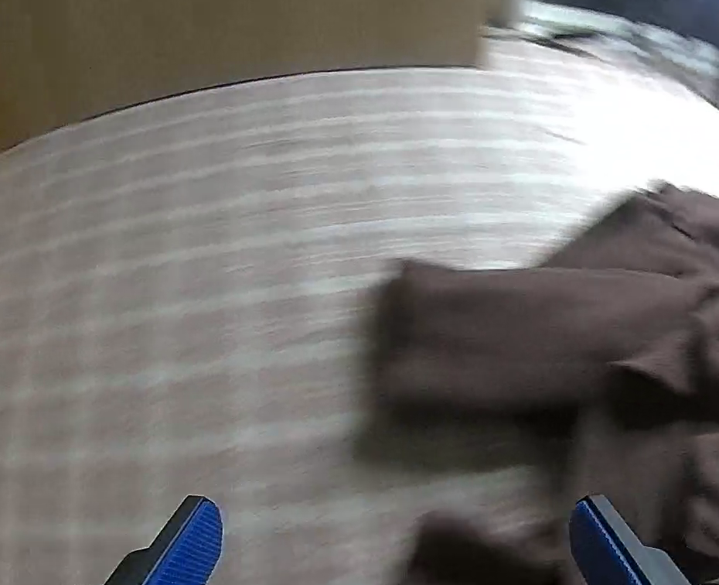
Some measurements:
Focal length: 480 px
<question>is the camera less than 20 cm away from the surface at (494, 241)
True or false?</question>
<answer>false</answer>
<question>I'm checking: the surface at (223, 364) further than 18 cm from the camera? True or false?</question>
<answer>true</answer>
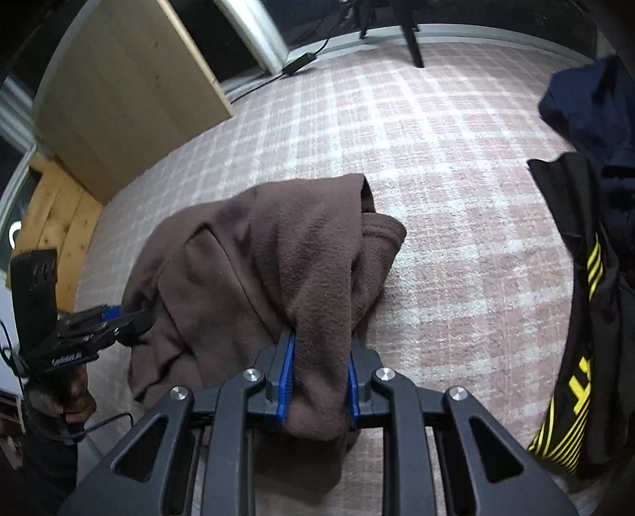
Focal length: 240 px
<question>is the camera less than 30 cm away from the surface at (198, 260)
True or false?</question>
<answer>true</answer>
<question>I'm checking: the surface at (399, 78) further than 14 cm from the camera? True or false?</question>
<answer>true</answer>
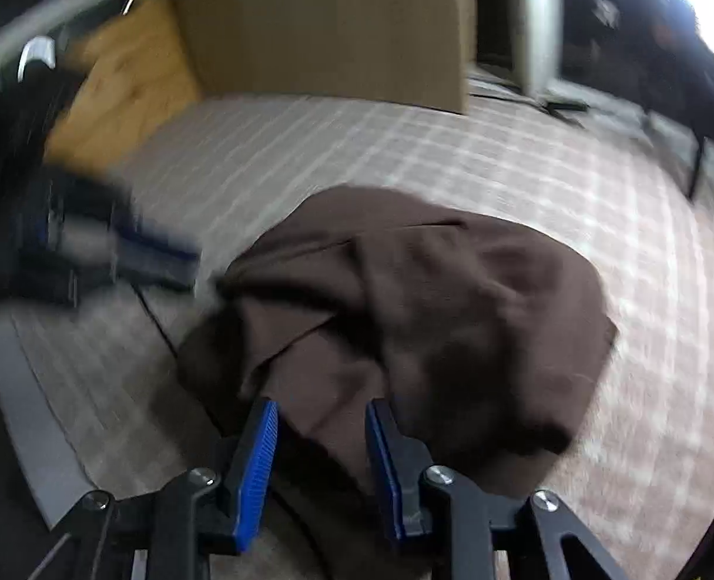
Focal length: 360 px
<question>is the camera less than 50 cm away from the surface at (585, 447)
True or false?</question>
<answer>true</answer>
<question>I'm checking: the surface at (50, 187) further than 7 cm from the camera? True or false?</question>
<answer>true</answer>
